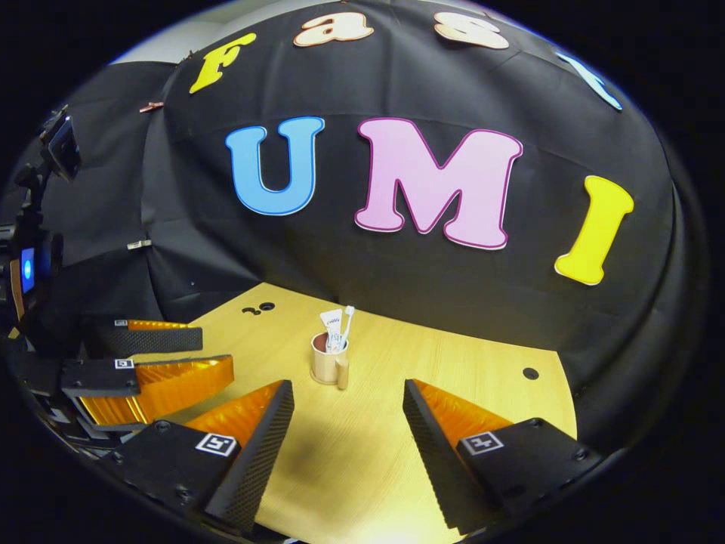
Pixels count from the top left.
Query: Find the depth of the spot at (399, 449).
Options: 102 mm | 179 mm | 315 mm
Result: 315 mm
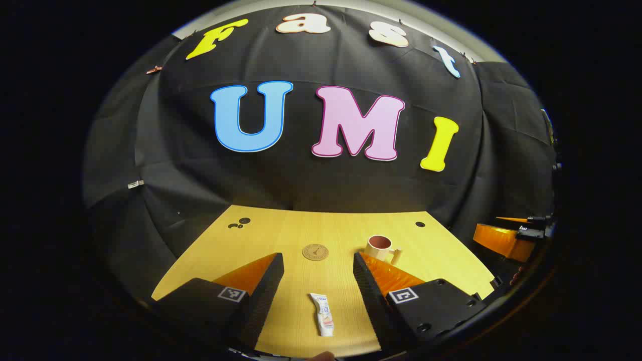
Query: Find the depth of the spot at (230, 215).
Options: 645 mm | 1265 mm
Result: 645 mm
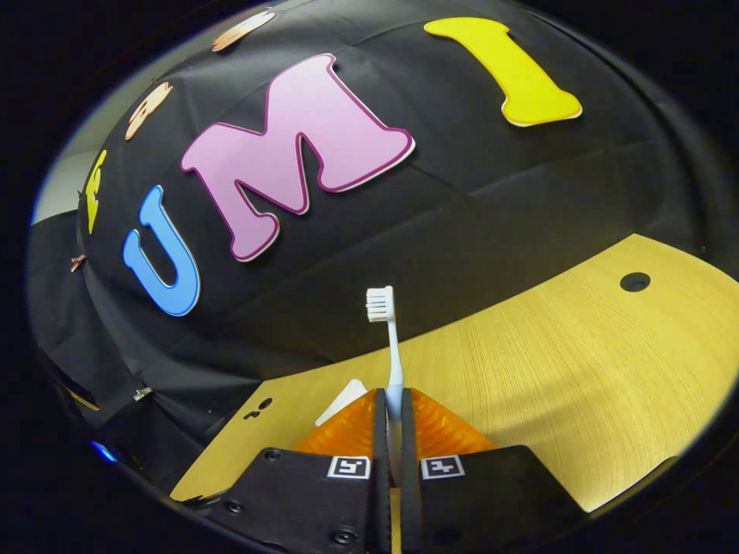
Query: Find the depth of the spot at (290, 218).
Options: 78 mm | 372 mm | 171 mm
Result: 372 mm
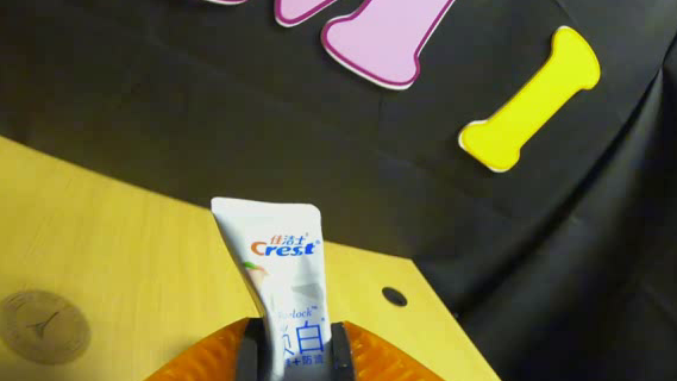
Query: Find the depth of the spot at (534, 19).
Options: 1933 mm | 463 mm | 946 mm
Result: 463 mm
